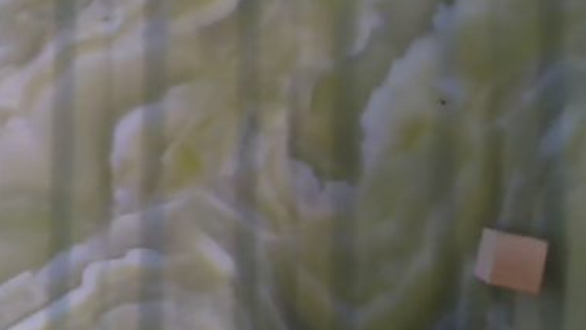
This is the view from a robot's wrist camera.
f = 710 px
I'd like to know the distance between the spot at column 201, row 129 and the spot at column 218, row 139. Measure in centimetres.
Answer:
0.8
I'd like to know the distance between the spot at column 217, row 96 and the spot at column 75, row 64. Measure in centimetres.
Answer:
6.0
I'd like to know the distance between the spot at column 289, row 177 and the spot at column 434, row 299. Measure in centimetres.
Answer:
7.2
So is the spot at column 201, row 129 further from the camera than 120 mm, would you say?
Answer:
Yes
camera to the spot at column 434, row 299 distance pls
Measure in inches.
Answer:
10.8
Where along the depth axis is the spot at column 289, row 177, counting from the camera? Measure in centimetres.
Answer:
27.8
